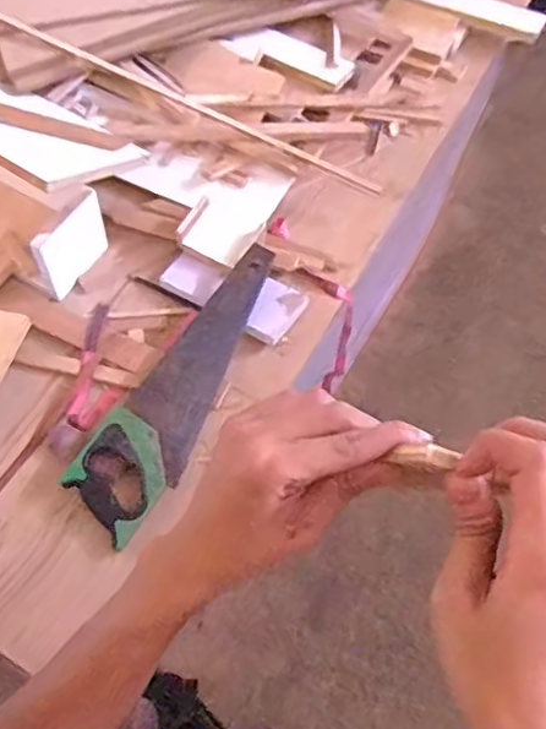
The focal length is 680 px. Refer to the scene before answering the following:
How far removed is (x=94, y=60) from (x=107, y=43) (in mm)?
33

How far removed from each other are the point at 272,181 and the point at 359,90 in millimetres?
215

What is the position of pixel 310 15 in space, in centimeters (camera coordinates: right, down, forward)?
(5.3, -54.5, 112.6)

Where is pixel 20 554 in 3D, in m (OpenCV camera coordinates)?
(-0.301, 0.225, 0.771)

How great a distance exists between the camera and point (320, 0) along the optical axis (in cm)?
111.5

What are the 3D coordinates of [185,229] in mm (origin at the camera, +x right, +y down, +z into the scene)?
(-127, -189, 976)

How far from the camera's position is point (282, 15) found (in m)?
1.112

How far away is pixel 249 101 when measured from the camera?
3.523 ft

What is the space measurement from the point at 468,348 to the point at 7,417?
1.263 meters

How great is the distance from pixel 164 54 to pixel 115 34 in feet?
0.269

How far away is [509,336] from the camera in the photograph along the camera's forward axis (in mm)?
1826

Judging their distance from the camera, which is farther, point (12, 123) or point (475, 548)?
point (12, 123)

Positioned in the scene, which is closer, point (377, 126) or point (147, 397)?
point (147, 397)

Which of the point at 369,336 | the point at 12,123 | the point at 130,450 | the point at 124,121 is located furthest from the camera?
the point at 369,336

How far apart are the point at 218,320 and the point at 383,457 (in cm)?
59.6

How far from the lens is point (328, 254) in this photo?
0.990m

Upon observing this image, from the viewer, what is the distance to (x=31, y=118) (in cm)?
106.3

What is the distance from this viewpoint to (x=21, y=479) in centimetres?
81.4

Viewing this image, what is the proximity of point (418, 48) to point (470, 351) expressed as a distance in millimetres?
820

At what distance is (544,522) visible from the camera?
0.948 ft

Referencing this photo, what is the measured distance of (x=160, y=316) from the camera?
955mm

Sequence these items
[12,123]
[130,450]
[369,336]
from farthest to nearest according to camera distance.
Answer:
[369,336], [12,123], [130,450]
